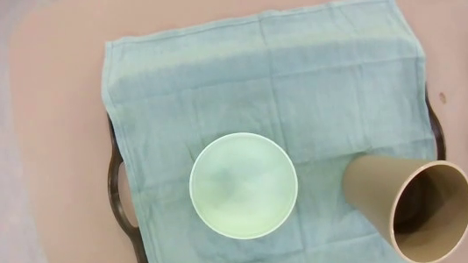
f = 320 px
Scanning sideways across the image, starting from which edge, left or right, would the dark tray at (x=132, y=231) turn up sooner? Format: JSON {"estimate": "left"}
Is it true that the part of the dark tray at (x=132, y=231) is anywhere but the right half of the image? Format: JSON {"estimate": "yes"}
